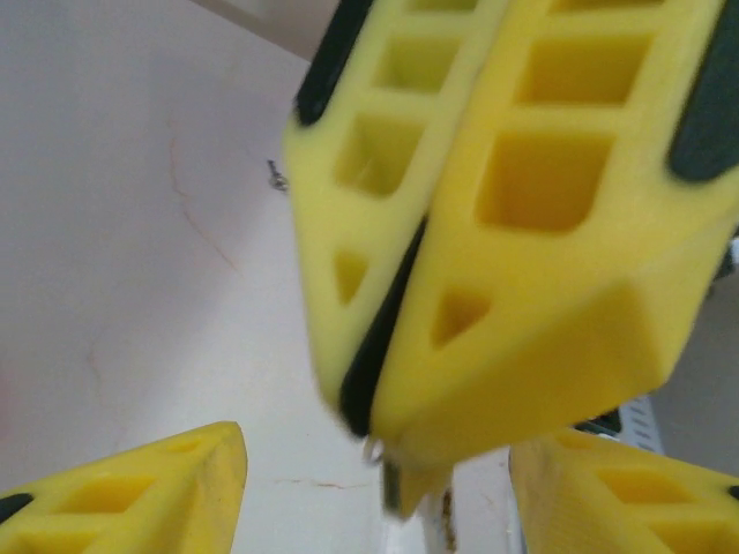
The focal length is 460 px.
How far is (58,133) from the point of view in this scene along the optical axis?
319 mm

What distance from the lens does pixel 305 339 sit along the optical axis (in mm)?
301

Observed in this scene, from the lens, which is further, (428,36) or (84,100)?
(84,100)

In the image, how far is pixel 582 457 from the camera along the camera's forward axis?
2.87 inches

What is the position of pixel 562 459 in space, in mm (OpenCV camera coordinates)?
(31, 30, 72)

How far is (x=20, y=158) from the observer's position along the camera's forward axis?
0.29 m

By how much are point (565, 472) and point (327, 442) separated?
215 millimetres

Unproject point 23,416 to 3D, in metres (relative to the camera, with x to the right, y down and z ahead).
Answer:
(-0.165, 0.067, 0.214)

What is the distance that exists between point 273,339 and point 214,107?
23.6cm

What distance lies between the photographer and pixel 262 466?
0.799ft

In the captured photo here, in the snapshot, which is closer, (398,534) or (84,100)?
(398,534)

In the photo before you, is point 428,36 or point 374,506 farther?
point 374,506

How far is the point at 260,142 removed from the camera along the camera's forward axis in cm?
40.1

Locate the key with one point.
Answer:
[372, 451]

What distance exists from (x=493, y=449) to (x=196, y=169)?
1.154ft

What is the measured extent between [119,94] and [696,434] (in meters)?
0.58

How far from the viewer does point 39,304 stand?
0.25m

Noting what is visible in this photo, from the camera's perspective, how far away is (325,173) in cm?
5.8
